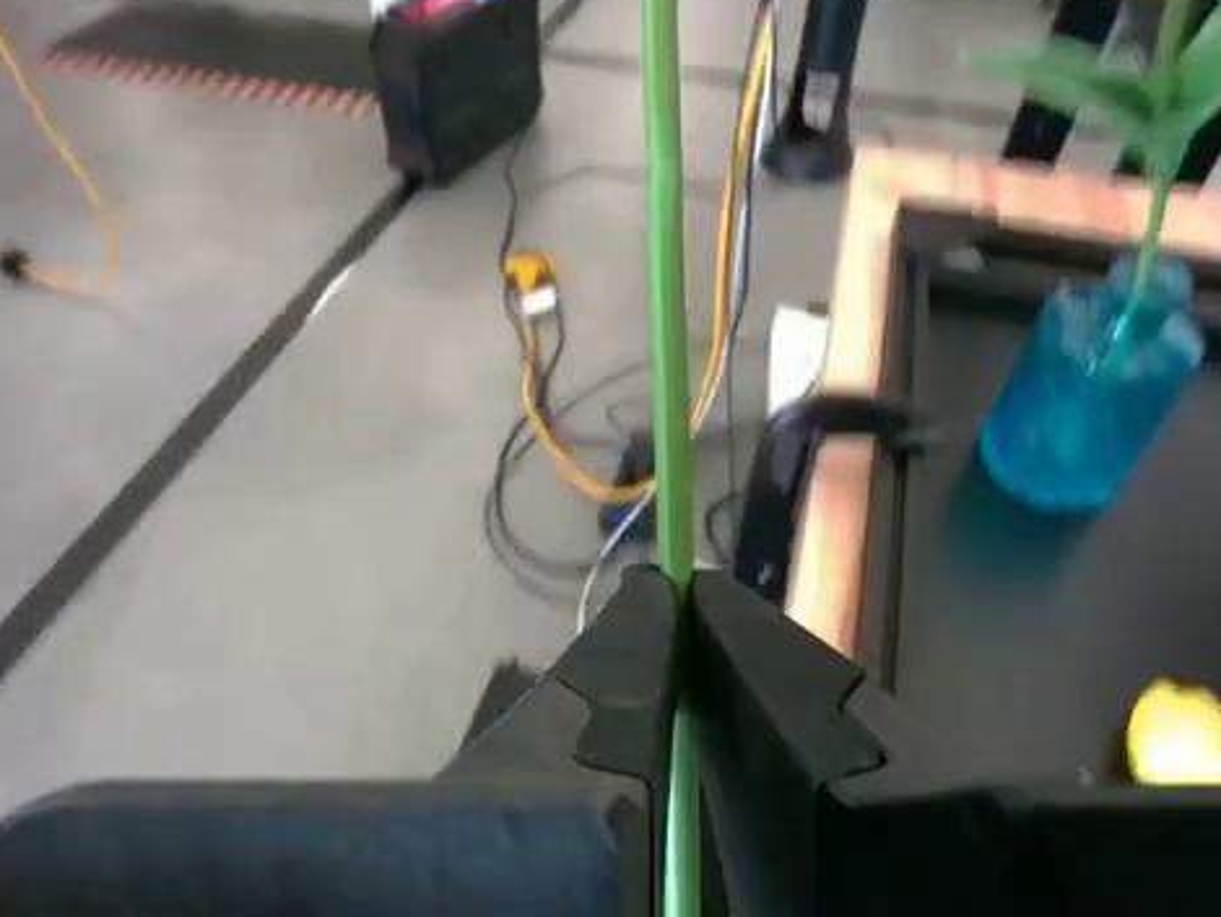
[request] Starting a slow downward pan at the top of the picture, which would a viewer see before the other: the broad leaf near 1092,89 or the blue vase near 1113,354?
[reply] The broad leaf.
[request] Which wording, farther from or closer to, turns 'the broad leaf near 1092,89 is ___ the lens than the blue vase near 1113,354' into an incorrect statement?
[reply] Farther from.
